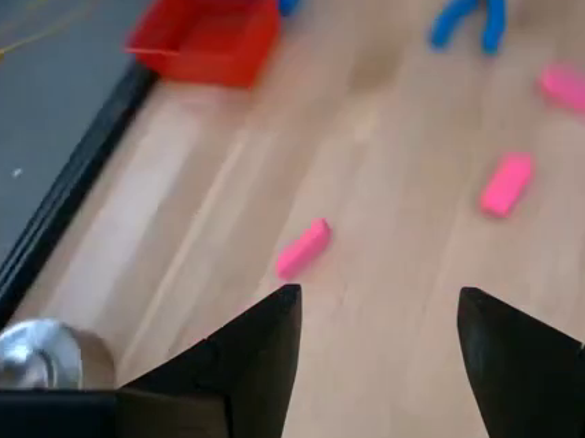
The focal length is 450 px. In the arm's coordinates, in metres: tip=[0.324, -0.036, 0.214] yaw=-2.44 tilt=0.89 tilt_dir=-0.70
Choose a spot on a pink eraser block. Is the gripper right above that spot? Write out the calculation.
Pink eraser block: at (310, 244)
Where the gripper would land: (424, 417)
Error right in the picture ≈ -0.078 m
Error up in the picture ≈ 0.132 m
Picture right, in the arm's axes = (cos(yaw), sin(yaw)) = (cos(-2.44), sin(-2.44)) = (-0.764, -0.645)
Picture up, in the arm's axes = (-sin(yaw), cos(yaw)) = (0.645, -0.764)
Move = error right × picture right + error up × picture up = -0.078 × (-0.764, -0.645) + 0.132 × (0.645, -0.764) = (0.145, -0.051) m
New position = tip + move = (0.324, -0.036) + (0.145, -0.051) = (0.469, -0.087) m
Distance to move = √(0.145² + (-0.051)²) = 0.154 m
Lined up (within 0.02 m)? 0.154 ≥ 0.02, so no
